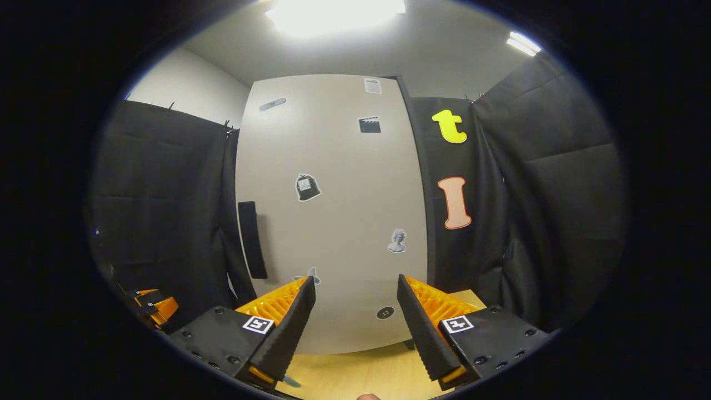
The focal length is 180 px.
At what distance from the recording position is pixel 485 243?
0.645m

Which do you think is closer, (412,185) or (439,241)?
(412,185)

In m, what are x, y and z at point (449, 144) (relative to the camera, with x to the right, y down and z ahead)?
(0.442, -0.322, 0.730)

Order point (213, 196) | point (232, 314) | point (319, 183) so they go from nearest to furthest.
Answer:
point (232, 314) → point (319, 183) → point (213, 196)

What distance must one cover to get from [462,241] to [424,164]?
1.960 feet

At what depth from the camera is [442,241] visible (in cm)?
70.7

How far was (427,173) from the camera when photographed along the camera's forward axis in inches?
11.49

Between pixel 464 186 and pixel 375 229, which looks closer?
pixel 375 229

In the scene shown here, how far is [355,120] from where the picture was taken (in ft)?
0.934

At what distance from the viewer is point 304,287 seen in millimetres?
126

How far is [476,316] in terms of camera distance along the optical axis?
6.1 cm

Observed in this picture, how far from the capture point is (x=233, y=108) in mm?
1597

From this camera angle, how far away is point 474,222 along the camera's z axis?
0.681 meters

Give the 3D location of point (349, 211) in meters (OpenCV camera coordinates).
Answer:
(-0.012, 0.014, 0.280)

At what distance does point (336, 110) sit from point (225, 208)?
0.961m

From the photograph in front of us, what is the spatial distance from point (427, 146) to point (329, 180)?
65.9 cm

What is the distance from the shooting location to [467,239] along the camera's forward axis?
0.683m

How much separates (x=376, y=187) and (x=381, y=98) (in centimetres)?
20.6

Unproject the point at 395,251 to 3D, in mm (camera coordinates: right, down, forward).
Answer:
(65, 93, 288)

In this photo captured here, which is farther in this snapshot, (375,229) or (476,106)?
(476,106)

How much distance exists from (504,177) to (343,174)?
75.0 centimetres

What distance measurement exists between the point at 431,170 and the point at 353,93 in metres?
0.571

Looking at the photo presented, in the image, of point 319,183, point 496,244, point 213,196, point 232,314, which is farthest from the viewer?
point 213,196
